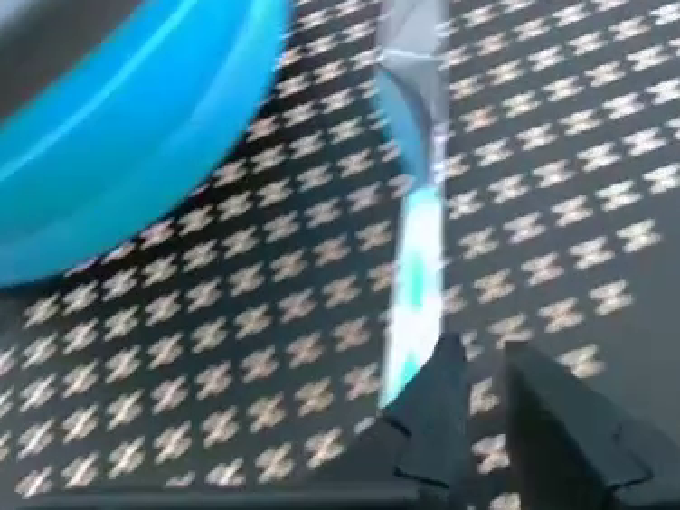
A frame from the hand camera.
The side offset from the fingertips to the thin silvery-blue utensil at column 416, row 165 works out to 12 mm left.
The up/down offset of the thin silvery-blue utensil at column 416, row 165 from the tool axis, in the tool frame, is 29 mm up.
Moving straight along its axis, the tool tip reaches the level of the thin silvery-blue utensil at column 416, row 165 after 41 mm.
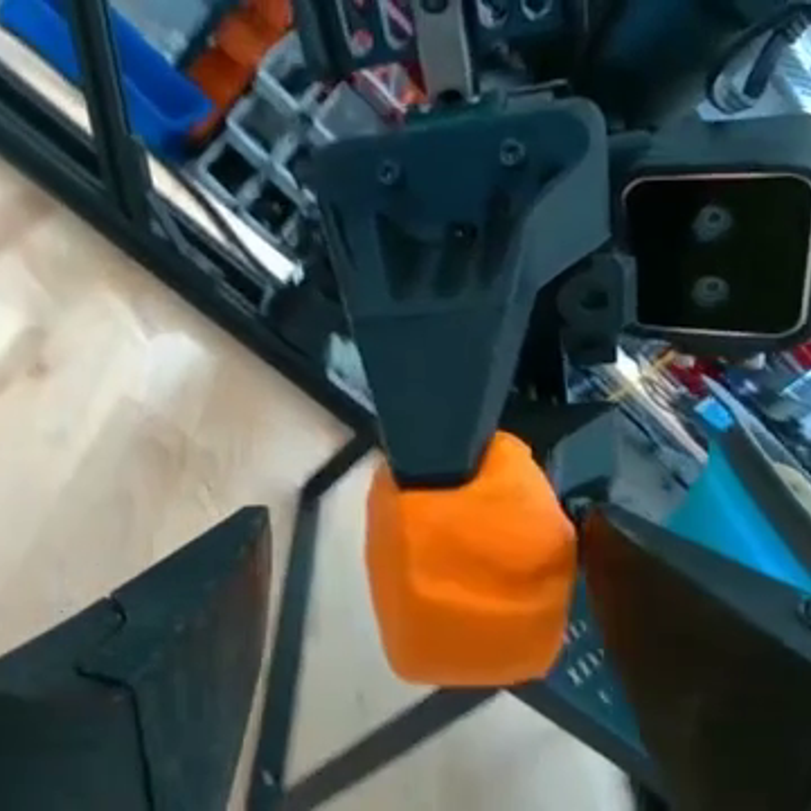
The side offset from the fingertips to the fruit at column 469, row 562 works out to 6 mm right.
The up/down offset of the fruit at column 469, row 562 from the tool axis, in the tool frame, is 3 mm down.
